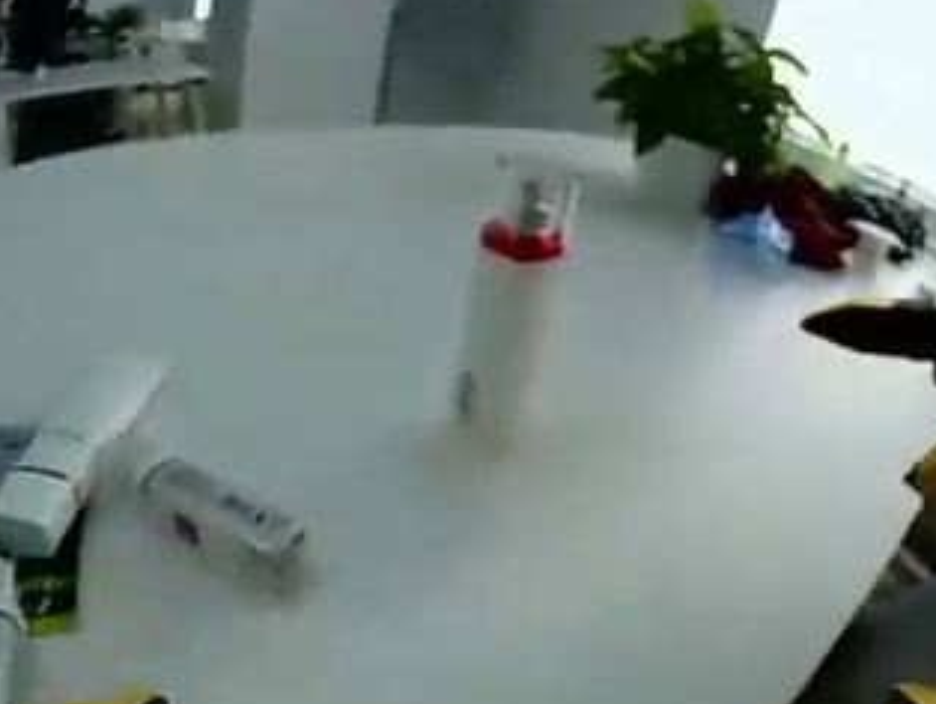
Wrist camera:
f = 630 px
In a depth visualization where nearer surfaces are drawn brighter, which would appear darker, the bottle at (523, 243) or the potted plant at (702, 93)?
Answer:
the potted plant
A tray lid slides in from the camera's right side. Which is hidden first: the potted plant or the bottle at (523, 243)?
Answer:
the potted plant
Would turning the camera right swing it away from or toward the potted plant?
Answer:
toward
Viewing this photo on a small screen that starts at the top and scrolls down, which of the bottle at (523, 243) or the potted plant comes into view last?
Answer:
the bottle
